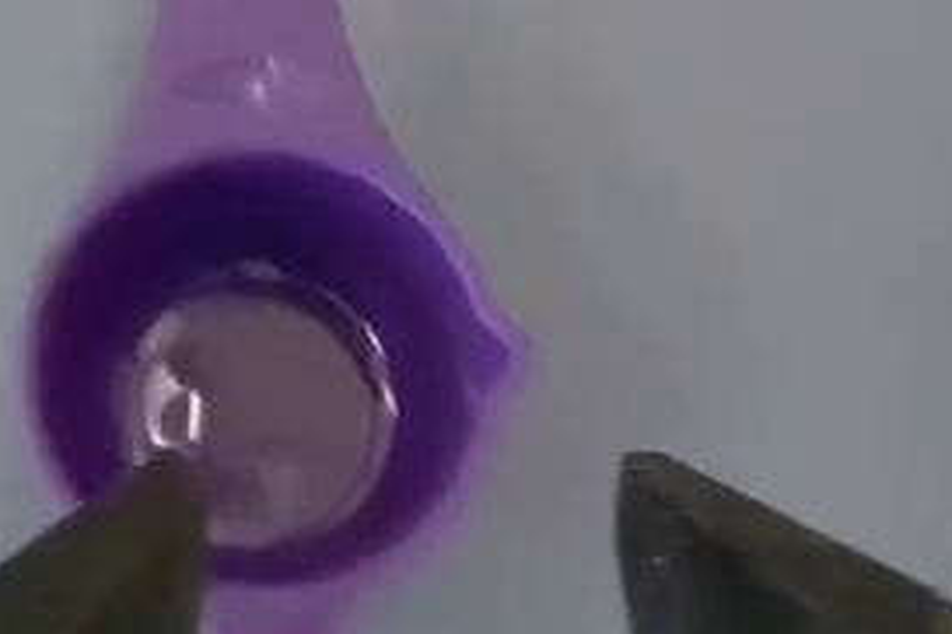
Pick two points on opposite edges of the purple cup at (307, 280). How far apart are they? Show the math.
Actual span: about 7.1 cm
Endpoints: (84, 206), (523, 353)
Span in pixels = sqrt((523 - 84)^2 + (353 - 206)^2) = 463 px
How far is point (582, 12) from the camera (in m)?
0.240
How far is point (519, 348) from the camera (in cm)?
17.6
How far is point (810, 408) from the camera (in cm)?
22.2
